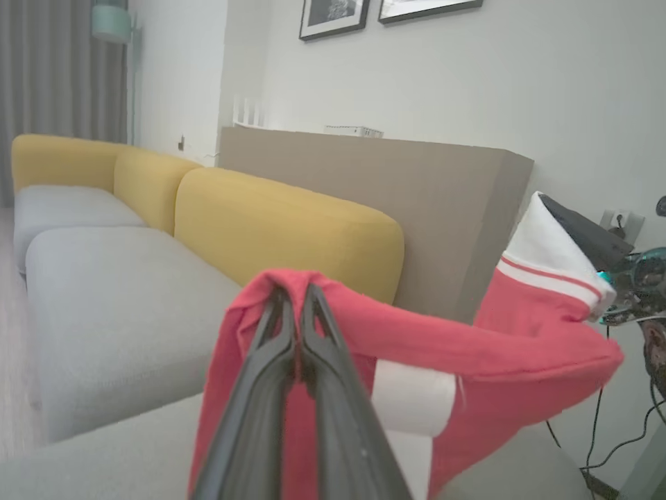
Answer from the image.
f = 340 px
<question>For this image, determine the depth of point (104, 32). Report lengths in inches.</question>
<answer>The depth is 101.4 inches.</answer>
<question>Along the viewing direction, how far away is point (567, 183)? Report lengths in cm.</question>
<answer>Its depth is about 111.1 centimetres.</answer>
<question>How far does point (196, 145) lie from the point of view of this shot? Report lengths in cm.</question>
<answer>Point (196, 145) sits about 214.1 centimetres away.</answer>
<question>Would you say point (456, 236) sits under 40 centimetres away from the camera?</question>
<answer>No</answer>
